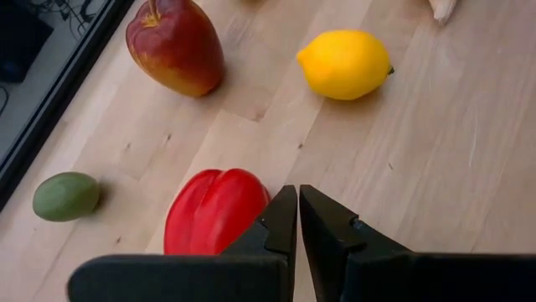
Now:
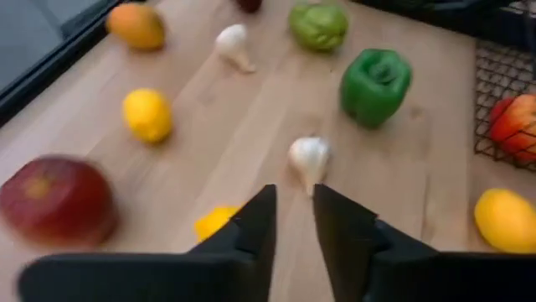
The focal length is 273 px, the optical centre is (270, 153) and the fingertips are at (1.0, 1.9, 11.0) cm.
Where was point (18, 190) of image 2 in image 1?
[138, 23]
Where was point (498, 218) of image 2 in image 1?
out of view
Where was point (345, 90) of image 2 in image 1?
out of view
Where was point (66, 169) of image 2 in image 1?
[172, 2]
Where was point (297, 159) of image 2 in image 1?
out of view
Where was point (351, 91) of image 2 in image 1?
out of view
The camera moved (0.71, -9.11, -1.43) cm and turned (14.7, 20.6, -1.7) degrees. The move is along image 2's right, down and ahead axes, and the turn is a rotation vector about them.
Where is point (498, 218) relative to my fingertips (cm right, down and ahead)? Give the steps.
Same point in image 1: out of view, so can't triangulate
Depth by eye ≈ 26.4 cm
Right of the camera ≈ 22.5 cm
Down from the camera ≈ 6.3 cm
Offset = (right, down, depth) − fingertips = (22.5, 6.3, 26.4) − (1.0, 1.9, 11.0) = (21.5, 4.4, 15.4) cm
Between the fingers? no
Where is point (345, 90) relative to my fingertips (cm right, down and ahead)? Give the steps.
Same point in image 1: out of view, so can't triangulate
Depth by eye ≈ 32.1 cm
Right of the camera = (x − centre x) × depth ÷ focal length = (345 − 270) × 32.1 ÷ 273 = 8.8 cm
Down from the camera = (y − centre y) × depth ÷ focal length = (90 − 153) × 32.1 ÷ 273 = -7.4 cm
Offset = (right, down, depth) − fingertips = (8.8, -7.4, 32.1) − (1.0, 1.9, 11.0) = (7.8, -9.3, 21.1) cm
Between the fingers? no
